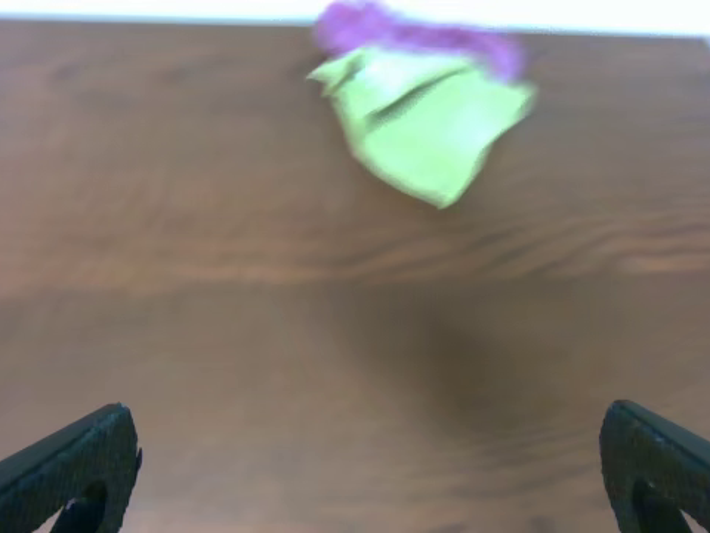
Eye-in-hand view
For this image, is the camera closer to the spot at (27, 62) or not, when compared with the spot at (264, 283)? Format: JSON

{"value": false}

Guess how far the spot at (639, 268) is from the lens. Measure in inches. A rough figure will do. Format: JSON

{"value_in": 17}

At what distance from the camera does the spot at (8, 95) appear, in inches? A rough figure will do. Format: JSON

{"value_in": 18}

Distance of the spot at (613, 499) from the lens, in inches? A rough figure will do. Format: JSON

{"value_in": 4}

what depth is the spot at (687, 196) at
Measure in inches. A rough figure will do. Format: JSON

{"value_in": 19}

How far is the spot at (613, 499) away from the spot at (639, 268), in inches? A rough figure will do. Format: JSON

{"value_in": 15}

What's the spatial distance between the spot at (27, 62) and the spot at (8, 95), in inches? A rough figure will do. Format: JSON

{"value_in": 2}

